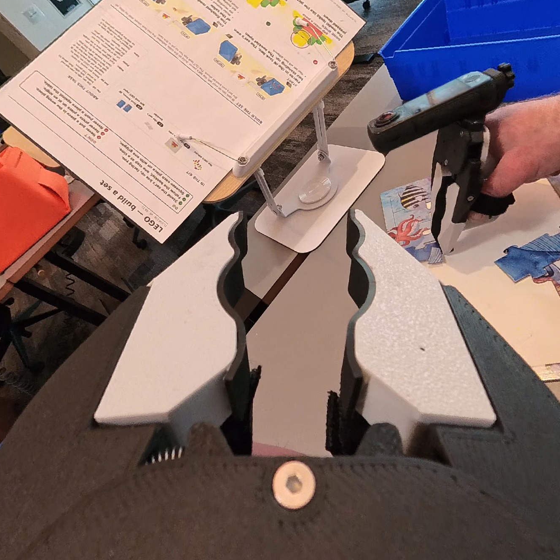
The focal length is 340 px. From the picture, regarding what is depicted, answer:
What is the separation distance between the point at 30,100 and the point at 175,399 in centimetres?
52.1

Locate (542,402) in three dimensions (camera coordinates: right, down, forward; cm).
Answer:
(5.0, 2.3, 6.4)

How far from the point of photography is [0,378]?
2.353 metres

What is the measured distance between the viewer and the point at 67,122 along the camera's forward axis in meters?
0.423

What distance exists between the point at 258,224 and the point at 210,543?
0.592 meters

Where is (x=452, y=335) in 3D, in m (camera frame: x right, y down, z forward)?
(0.040, 0.012, 0.077)

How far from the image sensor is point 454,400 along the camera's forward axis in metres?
0.065

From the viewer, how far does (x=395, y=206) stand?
48.7cm

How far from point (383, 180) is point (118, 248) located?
249.8cm

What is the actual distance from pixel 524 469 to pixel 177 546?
0.053 m

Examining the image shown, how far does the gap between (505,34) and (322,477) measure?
80.0 cm

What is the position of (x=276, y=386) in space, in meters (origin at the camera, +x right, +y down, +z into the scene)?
(-0.002, 0.131, 0.441)

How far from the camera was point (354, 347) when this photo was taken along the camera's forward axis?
76mm

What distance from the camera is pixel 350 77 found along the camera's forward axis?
7.335ft

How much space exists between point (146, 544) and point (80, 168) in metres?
0.471

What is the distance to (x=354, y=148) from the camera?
60.4cm

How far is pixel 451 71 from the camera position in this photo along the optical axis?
0.483 metres

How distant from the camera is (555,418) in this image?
0.062 m
